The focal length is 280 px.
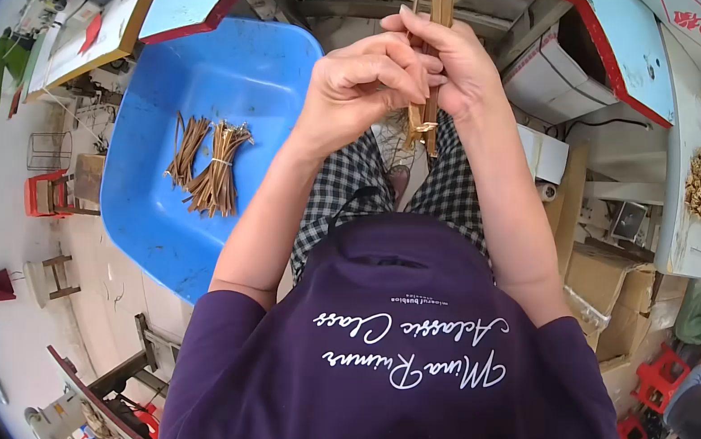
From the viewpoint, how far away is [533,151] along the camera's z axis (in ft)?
2.145

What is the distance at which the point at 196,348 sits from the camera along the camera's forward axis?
0.629ft

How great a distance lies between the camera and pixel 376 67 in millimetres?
158

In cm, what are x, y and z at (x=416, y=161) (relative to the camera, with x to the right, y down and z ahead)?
(24.1, -21.4, 97.8)

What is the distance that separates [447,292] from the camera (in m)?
0.249

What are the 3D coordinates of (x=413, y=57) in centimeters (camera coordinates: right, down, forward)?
(4.3, -11.5, 16.7)

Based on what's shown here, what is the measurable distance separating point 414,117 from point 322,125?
0.066m

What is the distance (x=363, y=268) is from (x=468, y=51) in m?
0.244

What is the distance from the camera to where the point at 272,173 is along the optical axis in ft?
0.801

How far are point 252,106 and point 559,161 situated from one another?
0.879m

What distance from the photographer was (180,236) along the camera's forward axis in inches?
23.69

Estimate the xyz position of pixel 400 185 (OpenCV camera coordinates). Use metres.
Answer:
(0.172, -0.115, 0.936)

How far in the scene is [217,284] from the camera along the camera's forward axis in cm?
29.6

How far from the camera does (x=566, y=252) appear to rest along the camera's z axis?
602 millimetres

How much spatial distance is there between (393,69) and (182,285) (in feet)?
1.969

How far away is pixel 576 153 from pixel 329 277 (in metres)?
0.823

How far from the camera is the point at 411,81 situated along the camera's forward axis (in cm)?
16.9

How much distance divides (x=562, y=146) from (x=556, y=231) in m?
0.270
